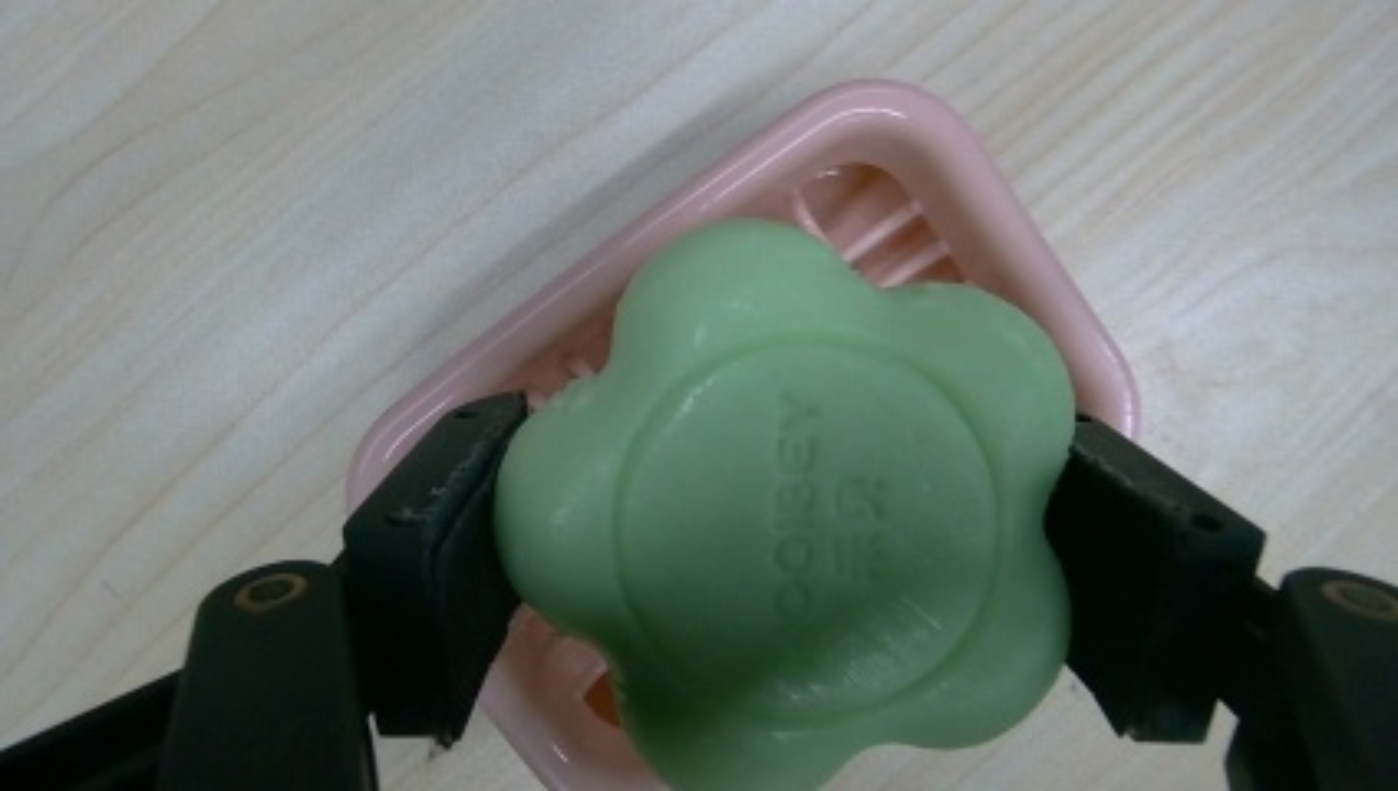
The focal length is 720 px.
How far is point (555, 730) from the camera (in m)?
0.12
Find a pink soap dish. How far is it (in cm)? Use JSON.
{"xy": [872, 173], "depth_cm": 13.2}
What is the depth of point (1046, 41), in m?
0.15
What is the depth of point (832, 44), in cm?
14.4
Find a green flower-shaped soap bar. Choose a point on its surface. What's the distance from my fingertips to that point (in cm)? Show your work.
Where the fingertips would meet: at (760, 443), depth ≈ 11.4 cm
Green flower-shaped soap bar: at (773, 496), depth ≈ 7.1 cm
Ahead = object depth − fingertip depth = 7.1 − 11.4 = -4.3 cm
Right of the fingertips ≈ -0.2 cm
Down from the fingertips ≈ 0.2 cm
Distance = √(ahead² + right² + down²) = √((-4.3)² + (-0.2)² + 0.2²) = 4.3 cm
